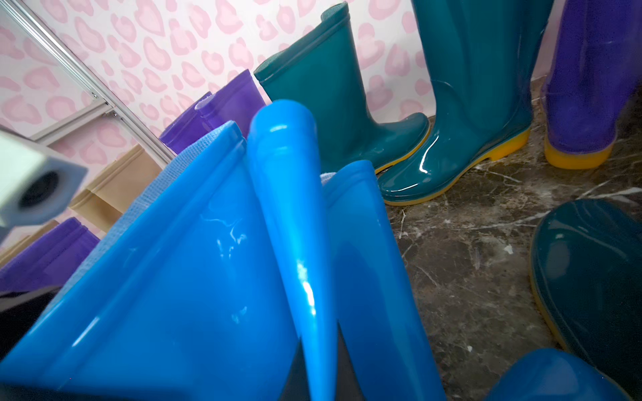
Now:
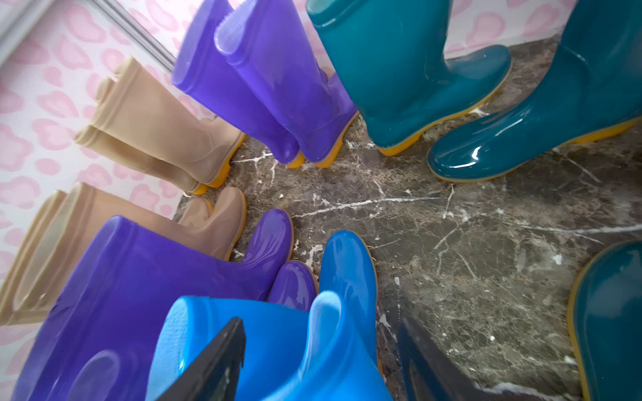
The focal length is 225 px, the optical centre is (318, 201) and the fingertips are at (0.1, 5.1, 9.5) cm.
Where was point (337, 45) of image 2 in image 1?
[278, 93]
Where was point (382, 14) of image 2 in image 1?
[305, 73]
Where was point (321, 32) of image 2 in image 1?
[265, 85]
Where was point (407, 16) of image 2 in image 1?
[323, 75]
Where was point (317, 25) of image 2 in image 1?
[261, 81]
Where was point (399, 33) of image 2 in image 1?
[321, 87]
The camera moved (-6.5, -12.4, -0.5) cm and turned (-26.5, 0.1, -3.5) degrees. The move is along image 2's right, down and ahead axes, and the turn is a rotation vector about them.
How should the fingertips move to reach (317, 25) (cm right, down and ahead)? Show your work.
Same point in image 1: (261, 81)
Lens distortion: small
Without the rotation = (261, 81) rotated by (26.5, -0.1, 3.5) degrees = (246, -122)
Parallax in y = -122 - 25 = -147 px
Pixels from centre = -122 - 201 = -323 px
Depth = (focal length * move down - pixels from centre * move ahead) / parallax = (225 * (-12.4) - (-323) * (-0.5)) / (-147) = (-2790 - 161.5) / (-147) = -2951.5 / (-147) = 20.1 cm
Right of the camera: about 0.0 cm
Down from the camera: about -14.7 cm
From the fingertips = (right, down, depth) - fingertips = (0.0, -14.7, 20.1) - (0.1, 5.1, 9.5) = (-0.1, -19.8, 10.6) cm
Is that point where the fingertips would close? no
